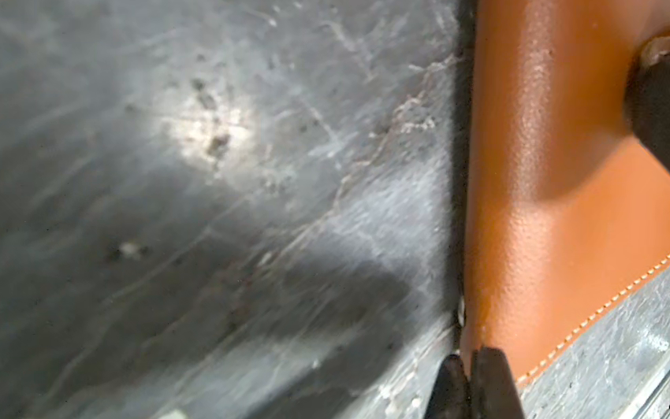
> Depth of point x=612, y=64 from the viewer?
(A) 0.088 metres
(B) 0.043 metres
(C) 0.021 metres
(A) 0.088 metres
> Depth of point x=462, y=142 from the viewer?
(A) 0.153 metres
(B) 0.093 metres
(B) 0.093 metres
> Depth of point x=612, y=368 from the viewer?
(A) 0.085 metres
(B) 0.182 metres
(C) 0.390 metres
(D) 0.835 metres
(B) 0.182 metres
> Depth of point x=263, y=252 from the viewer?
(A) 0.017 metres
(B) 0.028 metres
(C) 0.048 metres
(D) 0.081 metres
(D) 0.081 metres
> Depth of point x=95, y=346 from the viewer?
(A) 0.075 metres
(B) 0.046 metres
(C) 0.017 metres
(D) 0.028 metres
(A) 0.075 metres
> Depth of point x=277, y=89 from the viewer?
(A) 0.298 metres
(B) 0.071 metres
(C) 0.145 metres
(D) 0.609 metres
(B) 0.071 metres
